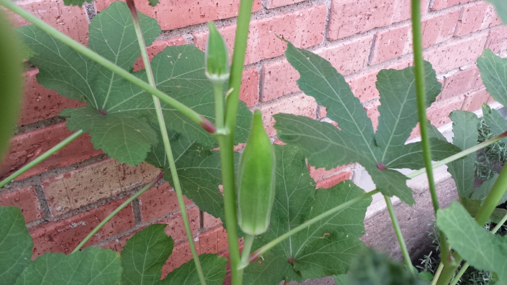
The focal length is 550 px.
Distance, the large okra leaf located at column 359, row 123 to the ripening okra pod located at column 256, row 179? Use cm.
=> 15.7 centimetres
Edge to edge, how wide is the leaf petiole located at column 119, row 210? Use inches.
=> 0.2 inches
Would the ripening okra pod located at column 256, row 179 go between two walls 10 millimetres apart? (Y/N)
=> N
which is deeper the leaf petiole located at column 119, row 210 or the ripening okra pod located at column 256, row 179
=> The leaf petiole
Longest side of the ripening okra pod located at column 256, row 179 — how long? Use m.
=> 0.093 metres
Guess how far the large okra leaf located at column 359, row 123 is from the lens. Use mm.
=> 524 millimetres
